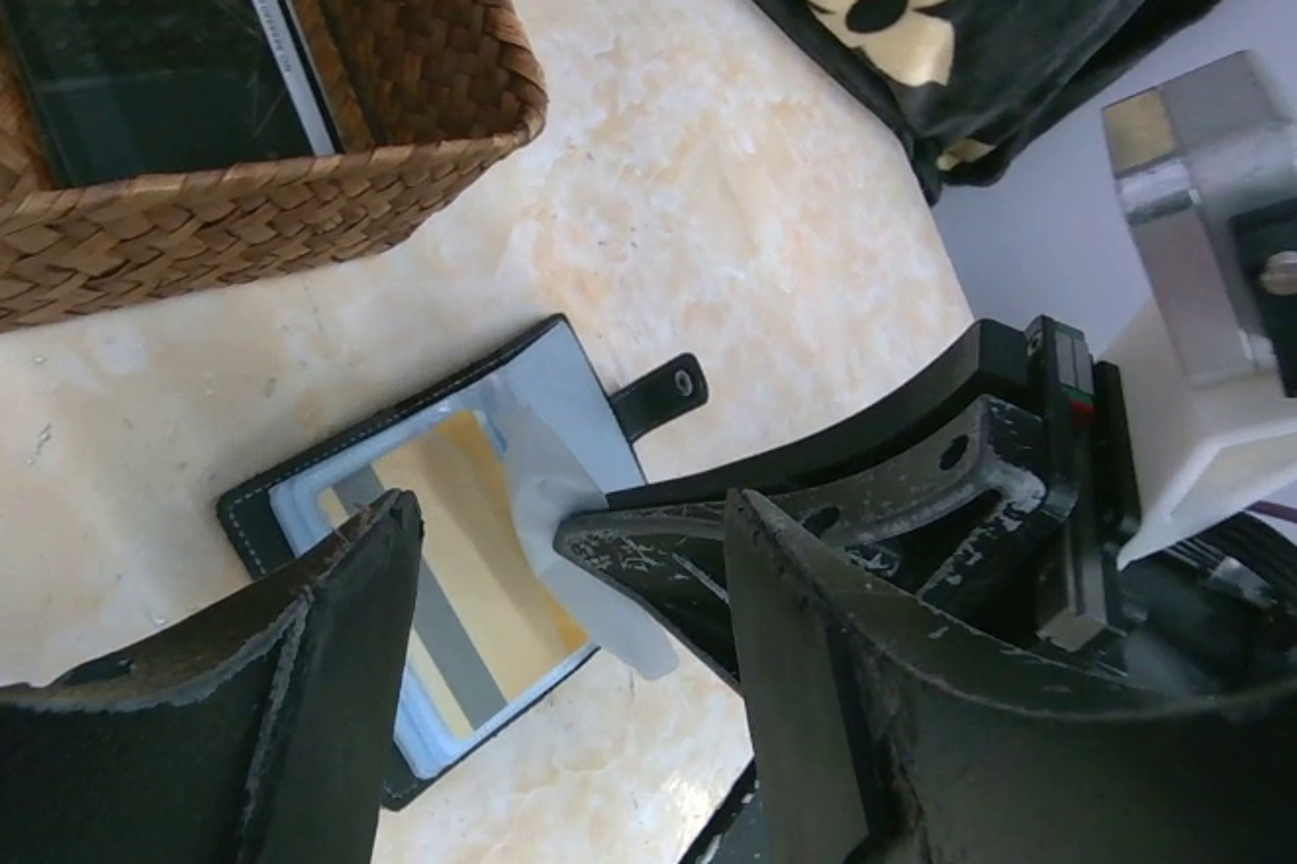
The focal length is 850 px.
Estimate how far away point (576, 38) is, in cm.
38.8
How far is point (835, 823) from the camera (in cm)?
8.7
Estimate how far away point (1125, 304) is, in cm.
64.3
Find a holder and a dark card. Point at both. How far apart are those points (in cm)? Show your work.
Holder: pixel (559, 353), depth ≈ 31.0 cm
Dark card: pixel (149, 69), depth ≈ 23.6 cm
Difference in the image plane ≈ 13.7 cm
Depth difference = 31.0 − 23.6 = 7.4 cm
Total distance = √(difference in the image plane² + depth difference²) = √(13.7² + 7.4²) = 15.6 cm
